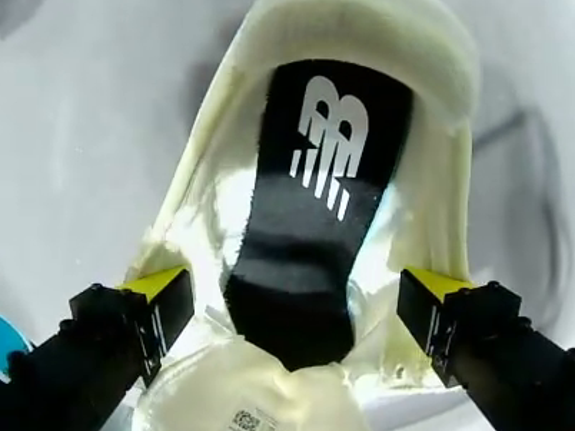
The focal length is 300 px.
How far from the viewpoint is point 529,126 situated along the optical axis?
0.148 m

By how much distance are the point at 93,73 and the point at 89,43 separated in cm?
2.0

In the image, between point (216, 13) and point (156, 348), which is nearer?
point (156, 348)

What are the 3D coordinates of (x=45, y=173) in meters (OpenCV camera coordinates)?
(-0.186, -0.022, 0.176)

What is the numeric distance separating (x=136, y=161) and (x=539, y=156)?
0.891ft

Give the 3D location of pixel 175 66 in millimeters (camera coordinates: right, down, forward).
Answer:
(-63, -79, 143)

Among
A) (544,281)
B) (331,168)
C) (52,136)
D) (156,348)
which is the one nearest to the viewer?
(156,348)

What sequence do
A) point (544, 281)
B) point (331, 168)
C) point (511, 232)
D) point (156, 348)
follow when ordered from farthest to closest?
1. point (544, 281)
2. point (511, 232)
3. point (331, 168)
4. point (156, 348)

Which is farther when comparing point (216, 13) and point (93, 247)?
point (93, 247)

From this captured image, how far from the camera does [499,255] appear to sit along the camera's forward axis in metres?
0.192

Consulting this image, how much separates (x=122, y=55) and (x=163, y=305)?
142mm

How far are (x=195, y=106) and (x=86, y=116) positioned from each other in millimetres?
79

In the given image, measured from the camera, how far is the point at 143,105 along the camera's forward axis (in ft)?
0.502

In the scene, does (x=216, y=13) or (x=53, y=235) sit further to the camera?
(x=53, y=235)

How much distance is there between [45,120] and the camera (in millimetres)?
158

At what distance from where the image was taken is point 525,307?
0.222 metres

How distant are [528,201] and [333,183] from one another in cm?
16.2

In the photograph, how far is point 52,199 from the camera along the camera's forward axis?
0.186 metres

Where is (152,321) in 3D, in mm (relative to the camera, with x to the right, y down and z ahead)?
(-39, 32, 79)

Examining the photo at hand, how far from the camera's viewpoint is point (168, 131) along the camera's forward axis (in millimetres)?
160

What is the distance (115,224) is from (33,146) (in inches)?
3.66

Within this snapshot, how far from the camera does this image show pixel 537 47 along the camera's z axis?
4.86 inches

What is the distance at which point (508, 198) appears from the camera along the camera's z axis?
17.1 centimetres
